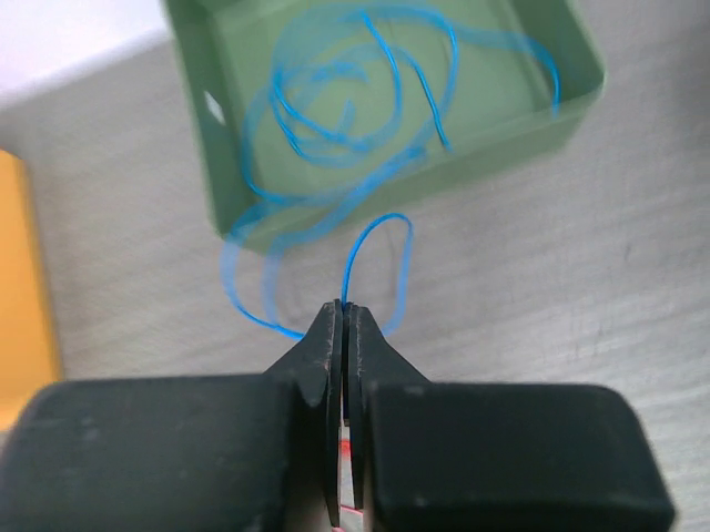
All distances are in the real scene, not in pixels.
A straight line from the point at (123, 266) to the point at (330, 380) would be 0.267 metres long.
Looking through the camera, the point at (523, 26) is about 0.256 metres away.
Looking through the camera, the point at (378, 106) is about 0.275 metres away.
